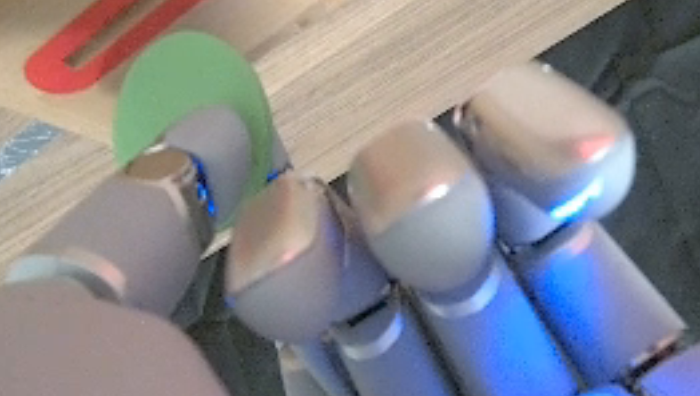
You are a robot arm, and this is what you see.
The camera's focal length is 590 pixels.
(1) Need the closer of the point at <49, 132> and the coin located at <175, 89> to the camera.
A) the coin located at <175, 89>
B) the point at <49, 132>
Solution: A)
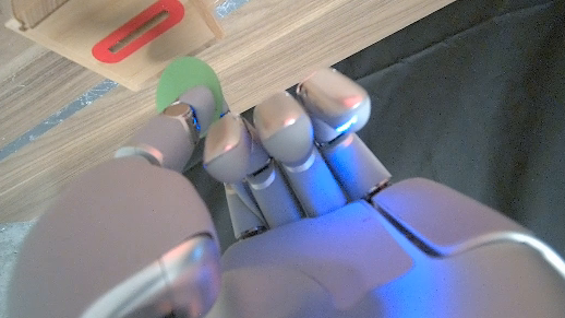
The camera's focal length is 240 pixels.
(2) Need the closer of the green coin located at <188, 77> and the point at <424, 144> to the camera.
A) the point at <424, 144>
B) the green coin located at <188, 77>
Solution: B)
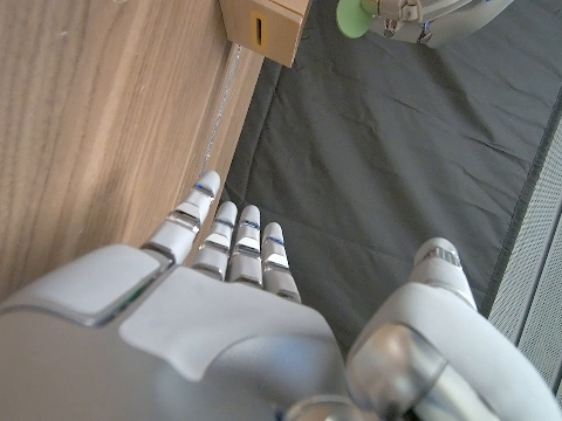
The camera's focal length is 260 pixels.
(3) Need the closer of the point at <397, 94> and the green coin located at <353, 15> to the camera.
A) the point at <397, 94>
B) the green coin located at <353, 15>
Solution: B)
